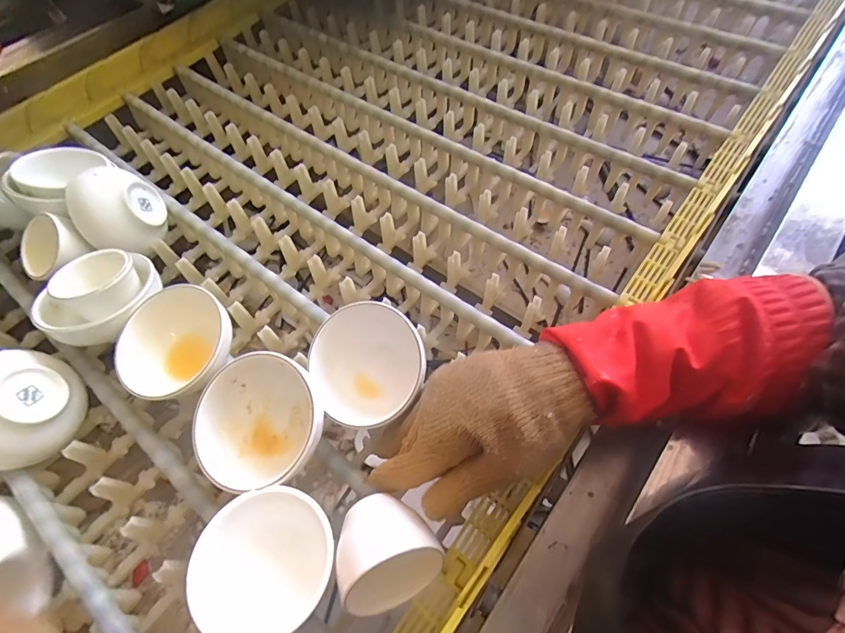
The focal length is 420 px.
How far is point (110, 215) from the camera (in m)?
0.479
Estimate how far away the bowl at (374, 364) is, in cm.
40.1
